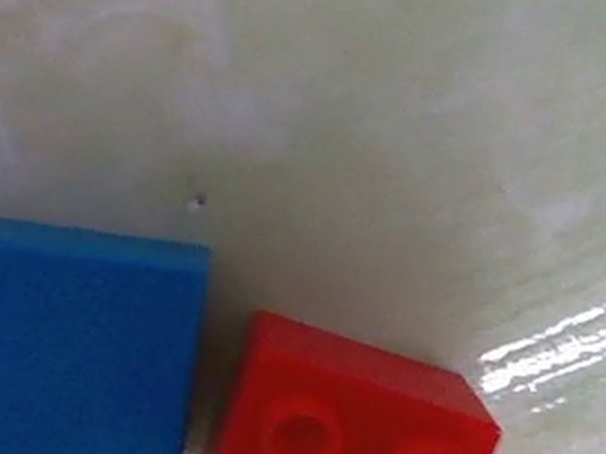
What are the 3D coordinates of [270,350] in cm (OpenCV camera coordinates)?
(-0.4, 1.5, 10.4)

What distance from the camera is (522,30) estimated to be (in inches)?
4.63

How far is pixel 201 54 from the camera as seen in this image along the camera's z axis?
115 mm

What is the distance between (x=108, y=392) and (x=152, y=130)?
3.5 centimetres

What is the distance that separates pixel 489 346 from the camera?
12.4cm

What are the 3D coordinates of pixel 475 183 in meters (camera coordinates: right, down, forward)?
(0.023, -0.006, 0.121)

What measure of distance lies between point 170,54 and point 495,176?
46mm

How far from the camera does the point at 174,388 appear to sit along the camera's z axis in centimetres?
10.6

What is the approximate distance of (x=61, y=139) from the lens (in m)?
0.12

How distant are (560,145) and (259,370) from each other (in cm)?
5.1

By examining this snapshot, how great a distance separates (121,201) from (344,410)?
0.135ft

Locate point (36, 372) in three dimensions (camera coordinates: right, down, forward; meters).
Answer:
(-0.033, 0.018, 0.105)

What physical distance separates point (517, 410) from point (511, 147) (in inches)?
1.46

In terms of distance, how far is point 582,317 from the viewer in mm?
125

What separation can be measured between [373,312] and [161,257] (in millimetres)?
32

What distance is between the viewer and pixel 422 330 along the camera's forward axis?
0.12 metres

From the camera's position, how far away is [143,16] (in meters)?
0.11

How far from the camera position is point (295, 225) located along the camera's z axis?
12.0 cm
